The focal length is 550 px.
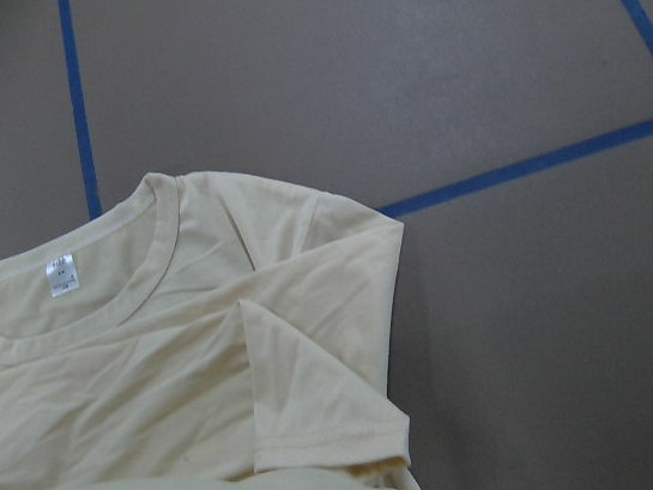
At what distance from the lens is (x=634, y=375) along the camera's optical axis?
12.11 inches

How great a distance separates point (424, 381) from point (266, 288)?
113 mm

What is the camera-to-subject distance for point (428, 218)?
0.35m

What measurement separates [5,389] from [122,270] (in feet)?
0.35

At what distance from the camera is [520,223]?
0.34 meters

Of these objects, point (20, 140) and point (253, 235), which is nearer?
point (253, 235)

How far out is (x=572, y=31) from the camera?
14.72 inches

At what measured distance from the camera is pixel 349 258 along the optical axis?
1.151ft

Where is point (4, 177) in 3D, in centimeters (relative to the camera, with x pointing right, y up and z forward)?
(-24.6, 5.1, 41.8)

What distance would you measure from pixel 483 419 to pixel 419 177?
0.15m

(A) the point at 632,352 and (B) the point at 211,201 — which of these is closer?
(A) the point at 632,352

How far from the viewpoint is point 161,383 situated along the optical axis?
346 millimetres

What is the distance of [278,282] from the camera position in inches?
13.99

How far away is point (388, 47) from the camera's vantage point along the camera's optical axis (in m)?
0.40

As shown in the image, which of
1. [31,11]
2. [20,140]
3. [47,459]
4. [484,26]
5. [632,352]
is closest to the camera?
[632,352]

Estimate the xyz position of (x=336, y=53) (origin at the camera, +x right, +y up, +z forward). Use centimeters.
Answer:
(0.7, 13.9, 40.1)

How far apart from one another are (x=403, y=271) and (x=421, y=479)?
4.74 inches

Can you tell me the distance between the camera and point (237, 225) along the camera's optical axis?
0.37m

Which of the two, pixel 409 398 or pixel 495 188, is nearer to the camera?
pixel 409 398

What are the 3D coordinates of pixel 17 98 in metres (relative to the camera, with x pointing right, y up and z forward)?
(-0.248, 0.117, 0.440)

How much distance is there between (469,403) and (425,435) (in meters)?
0.03

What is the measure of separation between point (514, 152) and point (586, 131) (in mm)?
46

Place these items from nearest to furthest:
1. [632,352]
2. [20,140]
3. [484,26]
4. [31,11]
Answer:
[632,352] < [484,26] < [20,140] < [31,11]
